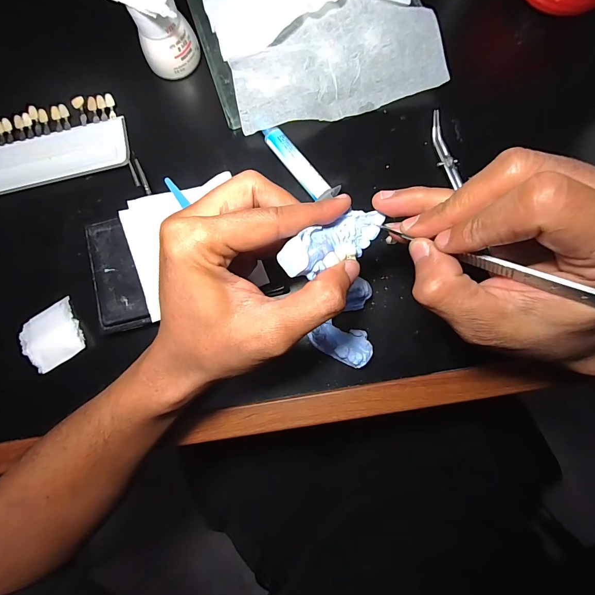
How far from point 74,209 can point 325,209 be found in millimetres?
245

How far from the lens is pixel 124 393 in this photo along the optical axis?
0.174 m

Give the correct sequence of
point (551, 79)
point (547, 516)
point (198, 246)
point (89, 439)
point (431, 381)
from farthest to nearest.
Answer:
point (547, 516) > point (551, 79) > point (431, 381) > point (89, 439) > point (198, 246)

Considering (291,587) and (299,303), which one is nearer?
(299,303)

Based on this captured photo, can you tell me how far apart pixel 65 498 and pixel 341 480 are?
0.460m

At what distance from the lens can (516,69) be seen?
301mm

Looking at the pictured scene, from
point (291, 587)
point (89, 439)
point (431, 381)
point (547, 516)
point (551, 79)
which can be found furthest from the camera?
point (547, 516)

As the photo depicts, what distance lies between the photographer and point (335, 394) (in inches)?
10.13

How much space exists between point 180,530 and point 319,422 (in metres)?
0.997

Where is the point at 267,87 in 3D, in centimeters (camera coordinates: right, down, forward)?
(-2.8, -18.6, 27.3)

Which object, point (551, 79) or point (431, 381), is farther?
point (551, 79)

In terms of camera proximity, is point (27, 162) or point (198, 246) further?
point (27, 162)

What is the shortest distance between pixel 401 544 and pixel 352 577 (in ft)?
0.289

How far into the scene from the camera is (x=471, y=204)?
144 millimetres

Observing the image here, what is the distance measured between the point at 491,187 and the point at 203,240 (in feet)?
0.419

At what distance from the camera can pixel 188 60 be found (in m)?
0.278

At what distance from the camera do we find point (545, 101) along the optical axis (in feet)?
0.984

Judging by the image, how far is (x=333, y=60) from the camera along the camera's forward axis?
0.272 metres

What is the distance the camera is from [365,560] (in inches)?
19.72

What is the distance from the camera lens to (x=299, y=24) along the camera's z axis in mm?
275

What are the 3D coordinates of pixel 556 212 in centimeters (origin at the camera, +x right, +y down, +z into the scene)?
(8.8, -2.9, 11.1)

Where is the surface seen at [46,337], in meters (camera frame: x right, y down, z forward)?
(-0.215, 0.034, 0.261)

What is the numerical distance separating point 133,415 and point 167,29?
0.977 ft
